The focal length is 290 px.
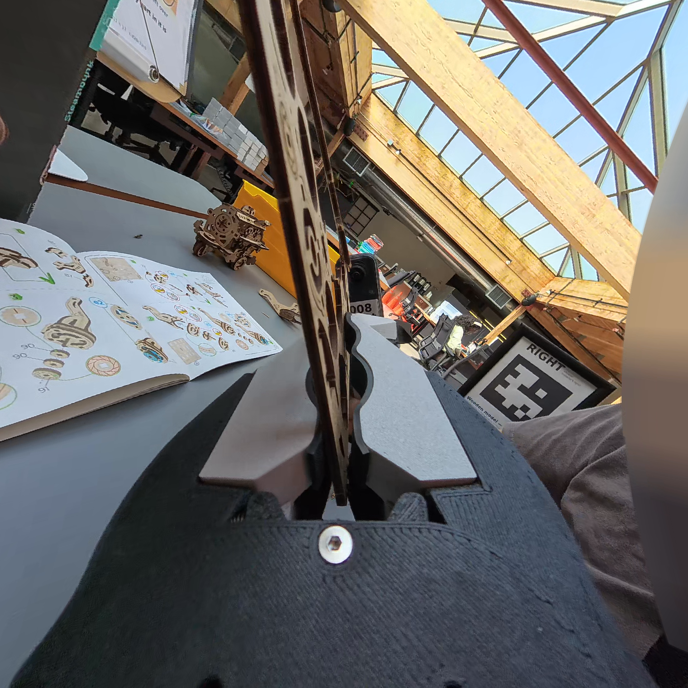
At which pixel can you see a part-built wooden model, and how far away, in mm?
[230,234], 387 mm

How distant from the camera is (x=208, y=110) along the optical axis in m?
2.69

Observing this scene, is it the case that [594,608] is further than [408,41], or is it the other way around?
[408,41]

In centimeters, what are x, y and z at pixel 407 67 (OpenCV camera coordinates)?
(80.6, -351.7, 367.7)

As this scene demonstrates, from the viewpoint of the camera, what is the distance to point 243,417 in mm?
80

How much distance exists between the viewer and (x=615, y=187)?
4715 mm

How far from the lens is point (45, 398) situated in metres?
0.13

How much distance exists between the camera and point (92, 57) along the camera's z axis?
17.5 centimetres

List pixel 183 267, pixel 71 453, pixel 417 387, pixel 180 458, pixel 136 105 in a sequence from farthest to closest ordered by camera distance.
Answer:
1. pixel 136 105
2. pixel 183 267
3. pixel 71 453
4. pixel 417 387
5. pixel 180 458

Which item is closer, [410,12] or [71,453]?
[71,453]

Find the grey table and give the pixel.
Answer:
[56,502]

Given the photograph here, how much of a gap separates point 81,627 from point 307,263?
74 mm

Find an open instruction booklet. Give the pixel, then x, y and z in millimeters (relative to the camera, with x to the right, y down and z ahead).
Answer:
(111,316), at (-149, -18, 186)

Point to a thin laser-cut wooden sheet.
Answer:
[297,156]

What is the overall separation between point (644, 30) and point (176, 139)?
19.866 feet

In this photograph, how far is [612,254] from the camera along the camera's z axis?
3817mm

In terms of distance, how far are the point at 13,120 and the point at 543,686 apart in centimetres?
30.2

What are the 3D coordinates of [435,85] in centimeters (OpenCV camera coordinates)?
(114.9, -325.3, 363.6)

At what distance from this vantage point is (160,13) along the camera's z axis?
0.934ft

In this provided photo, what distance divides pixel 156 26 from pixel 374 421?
0.44m

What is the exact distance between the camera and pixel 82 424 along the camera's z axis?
144mm
